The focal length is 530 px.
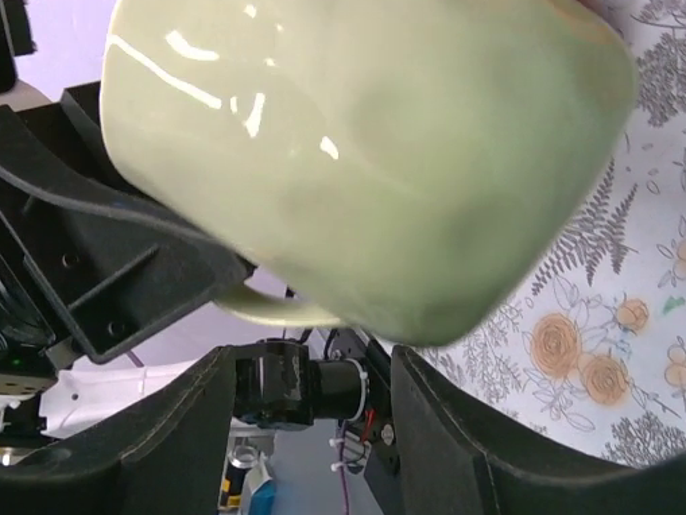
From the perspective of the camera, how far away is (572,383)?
318 mm

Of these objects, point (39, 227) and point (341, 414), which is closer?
point (39, 227)

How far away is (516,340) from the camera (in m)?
0.365

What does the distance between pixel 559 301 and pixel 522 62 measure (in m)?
0.275

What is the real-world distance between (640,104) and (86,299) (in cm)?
29.7

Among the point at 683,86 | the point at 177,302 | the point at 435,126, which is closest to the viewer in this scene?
the point at 435,126

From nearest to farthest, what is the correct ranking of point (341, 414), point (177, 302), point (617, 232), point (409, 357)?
point (409, 357), point (177, 302), point (617, 232), point (341, 414)

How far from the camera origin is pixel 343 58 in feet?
0.288

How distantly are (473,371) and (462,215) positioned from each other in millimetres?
336

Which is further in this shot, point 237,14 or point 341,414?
point 341,414

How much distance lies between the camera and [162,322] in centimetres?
18.2

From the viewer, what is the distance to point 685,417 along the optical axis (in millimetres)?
255

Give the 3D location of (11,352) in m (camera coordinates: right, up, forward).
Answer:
(-0.187, -0.053, 0.285)

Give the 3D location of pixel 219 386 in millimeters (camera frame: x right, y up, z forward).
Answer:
(-29, -30, 120)

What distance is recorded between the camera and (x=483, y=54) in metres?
0.088

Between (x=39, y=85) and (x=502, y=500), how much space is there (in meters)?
0.732

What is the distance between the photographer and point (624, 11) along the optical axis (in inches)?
12.59

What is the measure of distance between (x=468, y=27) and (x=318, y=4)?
24mm

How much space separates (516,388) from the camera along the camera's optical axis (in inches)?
14.14

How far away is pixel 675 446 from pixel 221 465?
235 mm

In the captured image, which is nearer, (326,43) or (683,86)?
(326,43)

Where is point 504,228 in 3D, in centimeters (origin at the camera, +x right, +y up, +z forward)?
(2.7, 0.5, 9.1)

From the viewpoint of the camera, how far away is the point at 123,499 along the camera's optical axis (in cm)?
6.2
